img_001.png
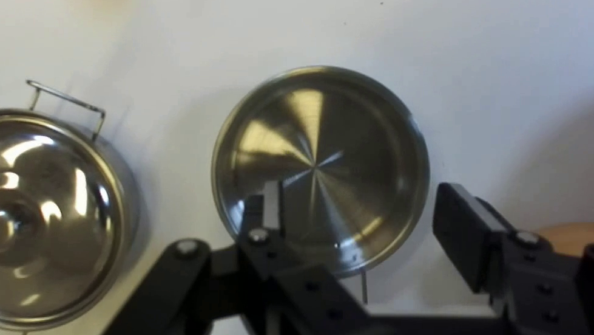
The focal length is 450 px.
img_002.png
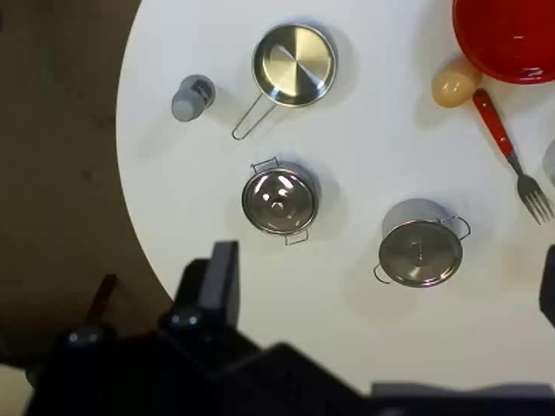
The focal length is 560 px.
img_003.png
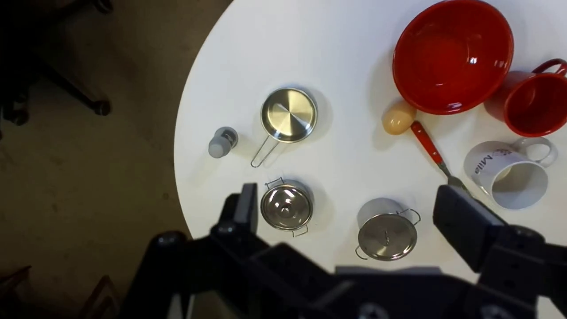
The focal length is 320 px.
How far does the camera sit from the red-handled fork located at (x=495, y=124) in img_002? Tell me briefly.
Somewhere near 61.9 centimeters.
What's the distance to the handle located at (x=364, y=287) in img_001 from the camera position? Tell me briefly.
23.5 centimeters from the camera.
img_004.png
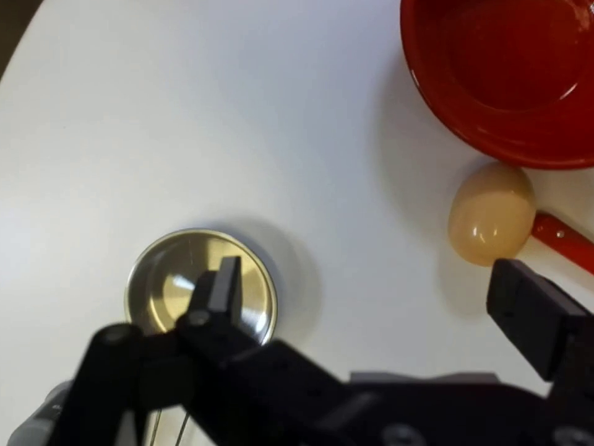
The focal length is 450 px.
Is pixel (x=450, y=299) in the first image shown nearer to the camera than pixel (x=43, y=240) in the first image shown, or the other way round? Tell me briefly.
Pixel (x=43, y=240) in the first image shown is closer to the camera.
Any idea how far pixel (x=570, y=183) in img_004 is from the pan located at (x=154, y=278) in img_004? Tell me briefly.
About 26.8 centimeters, straight-line.
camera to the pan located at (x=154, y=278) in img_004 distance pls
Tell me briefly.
It's 30.5 centimeters away.
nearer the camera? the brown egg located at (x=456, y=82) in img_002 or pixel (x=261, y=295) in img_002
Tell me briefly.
The brown egg located at (x=456, y=82) in img_002 is closest.
